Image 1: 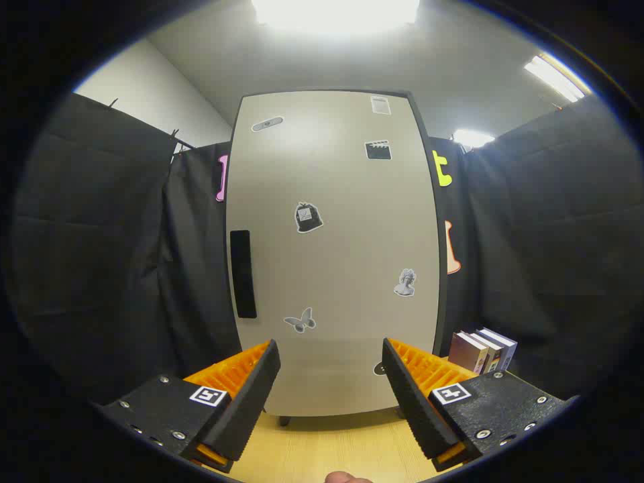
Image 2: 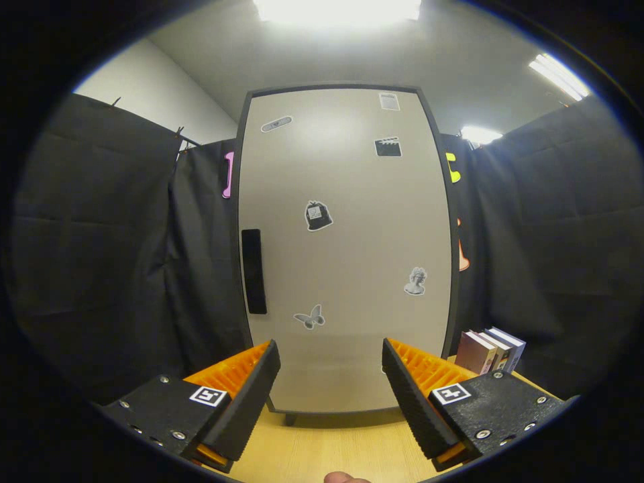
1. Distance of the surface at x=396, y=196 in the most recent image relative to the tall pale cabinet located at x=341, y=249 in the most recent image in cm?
They're about 13.8 cm apart.
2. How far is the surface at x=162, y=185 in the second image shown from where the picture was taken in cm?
The depth is 90.9 cm.
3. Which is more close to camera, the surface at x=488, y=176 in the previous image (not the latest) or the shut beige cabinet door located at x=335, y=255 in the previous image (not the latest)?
That would be the shut beige cabinet door located at x=335, y=255 in the previous image (not the latest).
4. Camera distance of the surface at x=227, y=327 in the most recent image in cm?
Its depth is about 82.6 cm.
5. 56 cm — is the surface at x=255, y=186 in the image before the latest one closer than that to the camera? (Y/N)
Y
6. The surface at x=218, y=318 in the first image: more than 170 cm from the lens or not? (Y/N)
N
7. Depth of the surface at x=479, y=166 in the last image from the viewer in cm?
Its depth is about 92.6 cm.
